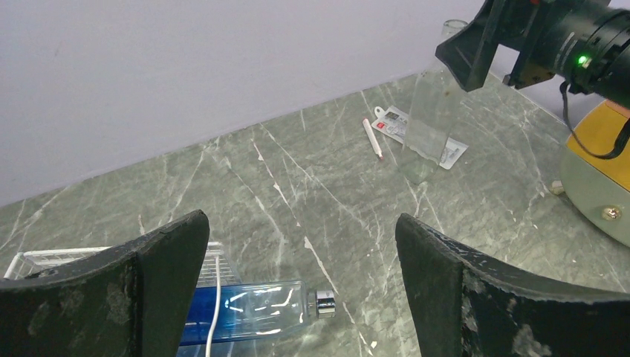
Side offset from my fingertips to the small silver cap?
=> 1.8 centimeters right, roughly.
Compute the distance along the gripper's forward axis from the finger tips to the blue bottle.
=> Roughly 3.2 centimeters.
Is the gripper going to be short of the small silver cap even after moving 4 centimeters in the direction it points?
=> yes
